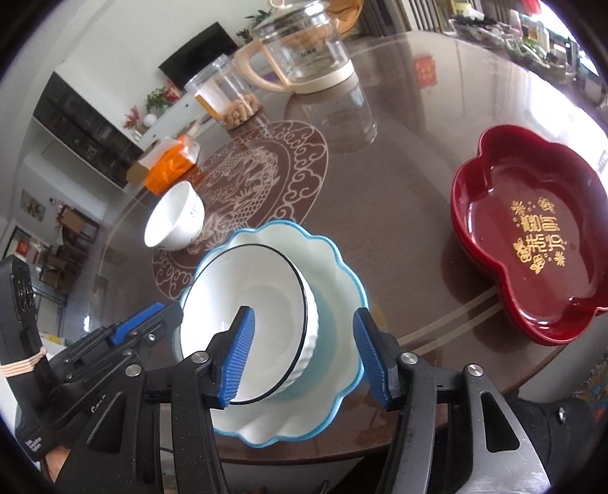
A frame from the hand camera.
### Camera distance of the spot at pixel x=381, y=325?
Roughly 168mm.

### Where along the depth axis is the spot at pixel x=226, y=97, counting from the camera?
Approximately 393mm.

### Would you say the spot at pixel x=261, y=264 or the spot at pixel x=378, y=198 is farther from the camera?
The farther one is the spot at pixel x=378, y=198.

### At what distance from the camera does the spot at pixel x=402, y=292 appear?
It's 172mm away.

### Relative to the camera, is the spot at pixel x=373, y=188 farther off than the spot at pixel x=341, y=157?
Nope

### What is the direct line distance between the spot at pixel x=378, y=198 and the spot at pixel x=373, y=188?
Roughly 15mm in a straight line.

